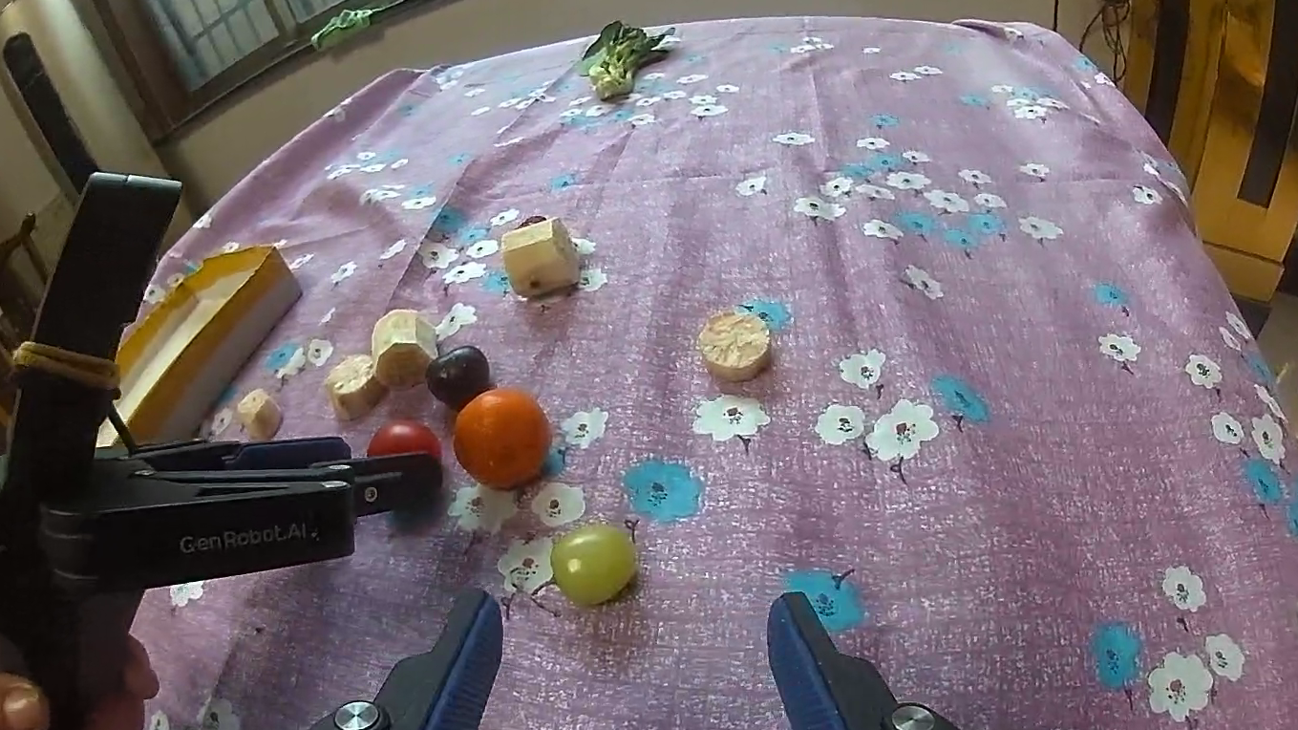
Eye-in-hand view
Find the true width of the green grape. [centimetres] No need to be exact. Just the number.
3
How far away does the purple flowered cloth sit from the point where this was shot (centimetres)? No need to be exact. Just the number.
18
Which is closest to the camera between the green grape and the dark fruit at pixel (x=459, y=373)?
green grape
